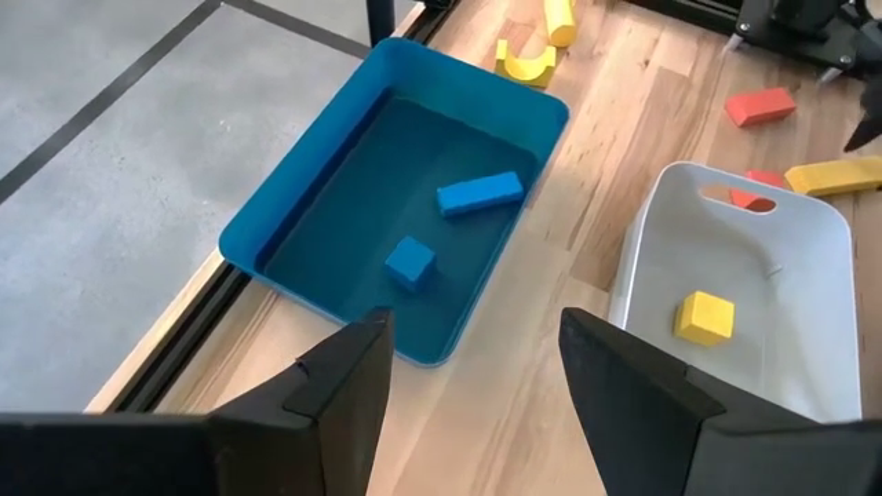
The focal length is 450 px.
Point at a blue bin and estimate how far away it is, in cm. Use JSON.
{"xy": [430, 124], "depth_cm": 44.7}
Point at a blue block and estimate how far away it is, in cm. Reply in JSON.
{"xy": [478, 193], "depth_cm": 39.6}
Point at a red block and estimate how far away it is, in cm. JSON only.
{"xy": [766, 105], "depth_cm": 45.7}
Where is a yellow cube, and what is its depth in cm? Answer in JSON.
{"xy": [706, 314], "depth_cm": 33.9}
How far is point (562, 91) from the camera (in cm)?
47.7
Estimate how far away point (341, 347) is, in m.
0.081
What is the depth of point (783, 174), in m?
0.438
